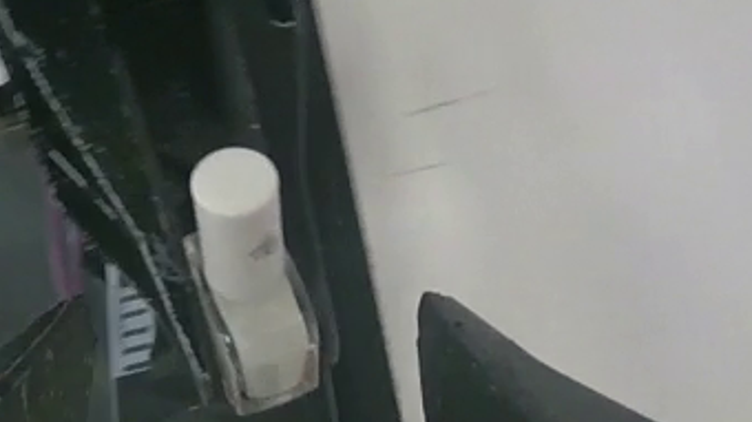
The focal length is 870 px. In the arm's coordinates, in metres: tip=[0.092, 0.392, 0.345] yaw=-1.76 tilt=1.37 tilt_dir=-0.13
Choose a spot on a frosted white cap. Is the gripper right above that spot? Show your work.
Frosted white cap: at (233, 182)
Spot straight below the gripper: (297, 367)
Error right in the picture ≈ -0.003 m
Error up in the picture ≈ 0.025 m
Picture right, in the arm's axes = (cos(yaw), sin(yaw)) = (cos(-1.76), sin(-1.76)) = (-0.188, -0.982)
Picture up, in the arm's axes = (-sin(yaw), cos(yaw)) = (0.982, -0.188)
Move = error right × picture right + error up × picture up = -0.003 × (-0.188, -0.982) + 0.025 × (0.982, -0.188) = (0.025, -0.002) m
Goal = tip + move = (0.092, 0.392) + (0.025, -0.002) = (0.117, 0.390) m
Distance to move = √(0.025² + (-0.002)²) = 0.025 m
Lined up (within 0.02 m)? 0.025 ≥ 0.02, so no
